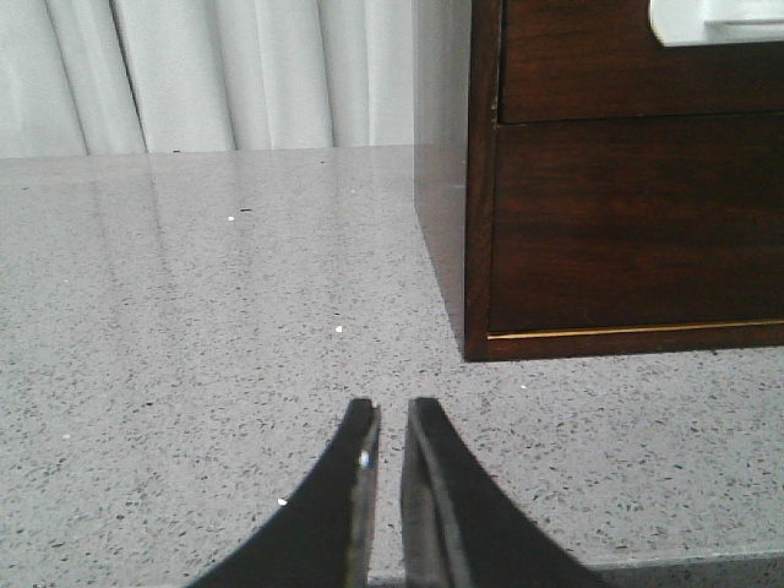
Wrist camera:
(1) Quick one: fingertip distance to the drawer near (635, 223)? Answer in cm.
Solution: Approx. 19.5 centimetres.
